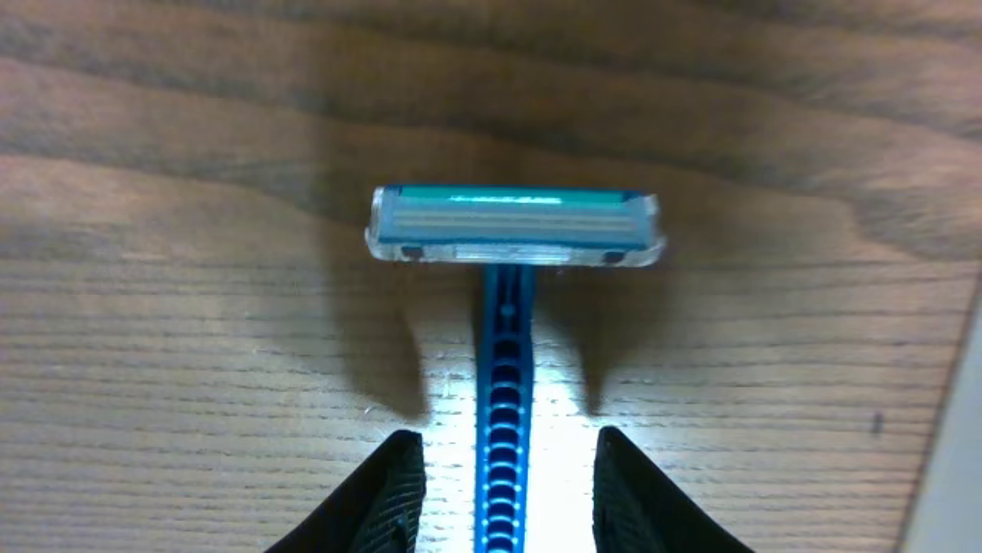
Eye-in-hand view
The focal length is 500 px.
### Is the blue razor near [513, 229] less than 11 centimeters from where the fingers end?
yep

